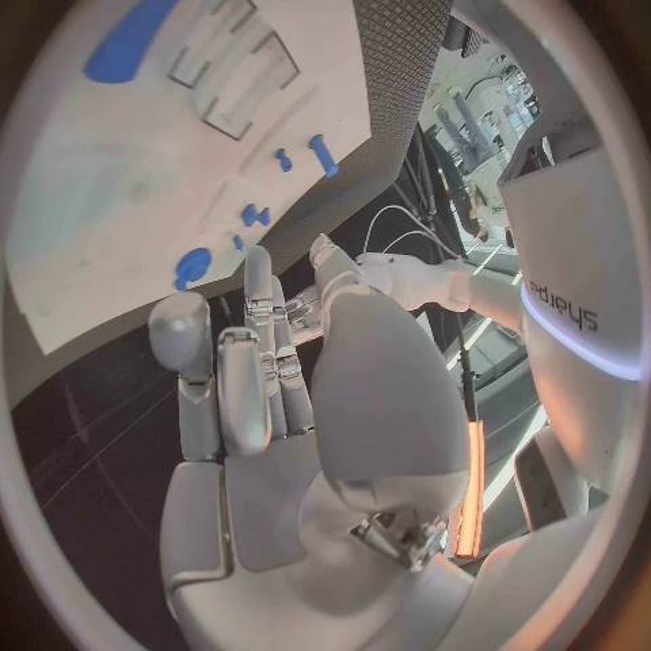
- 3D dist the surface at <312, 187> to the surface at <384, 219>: 0.506 m
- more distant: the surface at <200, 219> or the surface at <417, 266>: the surface at <417, 266>
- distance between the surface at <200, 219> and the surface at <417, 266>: 0.430 m
